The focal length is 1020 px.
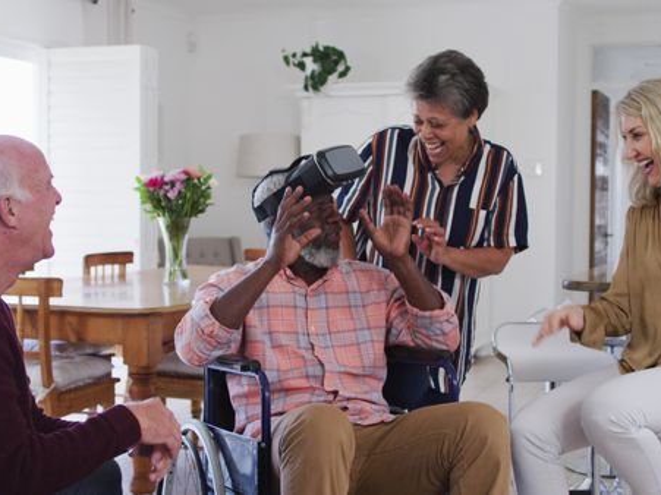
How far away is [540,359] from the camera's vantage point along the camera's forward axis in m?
2.97

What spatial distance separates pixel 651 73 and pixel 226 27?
346 centimetres

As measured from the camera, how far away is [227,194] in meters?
8.04

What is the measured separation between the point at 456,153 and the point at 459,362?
522mm

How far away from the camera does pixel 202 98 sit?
801 centimetres

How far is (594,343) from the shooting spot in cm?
228

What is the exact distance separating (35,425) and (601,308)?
126 centimetres

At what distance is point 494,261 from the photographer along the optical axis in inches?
97.6

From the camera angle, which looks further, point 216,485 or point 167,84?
point 167,84

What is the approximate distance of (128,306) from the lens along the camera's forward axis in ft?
11.4

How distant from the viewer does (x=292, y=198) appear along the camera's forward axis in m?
2.06

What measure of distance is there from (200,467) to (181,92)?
6.08 meters

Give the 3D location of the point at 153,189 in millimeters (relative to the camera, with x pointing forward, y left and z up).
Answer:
(4117, 712, 233)

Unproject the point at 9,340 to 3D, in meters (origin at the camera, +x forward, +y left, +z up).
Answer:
(1.49, 0.46, -0.13)

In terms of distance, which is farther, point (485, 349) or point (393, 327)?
point (485, 349)

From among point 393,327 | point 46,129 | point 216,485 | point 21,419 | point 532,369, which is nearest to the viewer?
point 21,419

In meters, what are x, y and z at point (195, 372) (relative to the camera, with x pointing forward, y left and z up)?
(3.89, 0.51, -0.48)

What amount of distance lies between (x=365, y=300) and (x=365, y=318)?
1.7 inches

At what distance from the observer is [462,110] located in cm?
237

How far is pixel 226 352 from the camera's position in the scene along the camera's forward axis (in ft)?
7.21

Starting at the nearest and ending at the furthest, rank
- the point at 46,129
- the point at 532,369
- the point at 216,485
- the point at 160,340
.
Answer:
the point at 216,485 → the point at 532,369 → the point at 160,340 → the point at 46,129

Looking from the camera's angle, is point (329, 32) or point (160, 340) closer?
point (160, 340)

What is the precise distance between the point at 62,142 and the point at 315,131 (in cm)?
182
